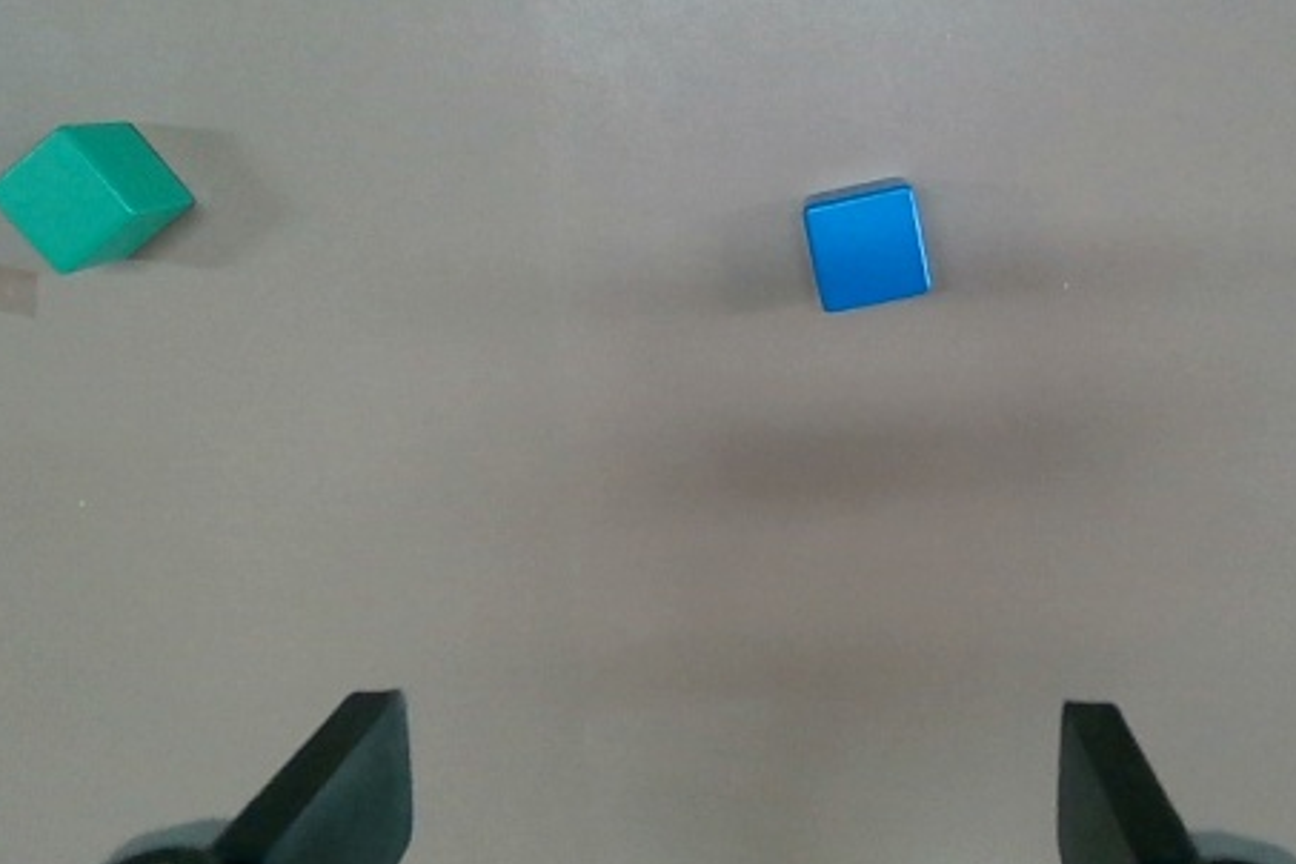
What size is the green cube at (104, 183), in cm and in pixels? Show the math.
Actual size ≈ 6.6 cm
Endpoints: (33, 245), (148, 146)
Apparent size = √((148 - 33)² + (245 - 146)²) = 152 px
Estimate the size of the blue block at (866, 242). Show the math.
Actual size ≈ 5.2 cm
Endpoints: (855, 186), (878, 301)
Apparent size = √((878 - 855)² + (301 - 186)²) = 117 px
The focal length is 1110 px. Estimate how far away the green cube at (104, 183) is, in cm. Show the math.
Depth = focal length × actual size / apparent size = 1110 × 6.6 / 152 = 48.2 cm
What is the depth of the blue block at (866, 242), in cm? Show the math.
Depth = focal length × actual size / apparent size = 1110 × 5.2 / 117 = 49.3 cm
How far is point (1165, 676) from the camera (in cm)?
58.8
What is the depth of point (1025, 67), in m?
0.521
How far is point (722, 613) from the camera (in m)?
0.583
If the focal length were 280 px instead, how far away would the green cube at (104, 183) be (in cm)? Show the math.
Depth = focal length × actual size / apparent size = 280 × 6.6 / 152 = 12.2 cm
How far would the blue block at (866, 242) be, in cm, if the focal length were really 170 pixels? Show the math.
Depth = focal length × actual size / apparent size = 170 × 5.2 / 117 = 7.6 cm
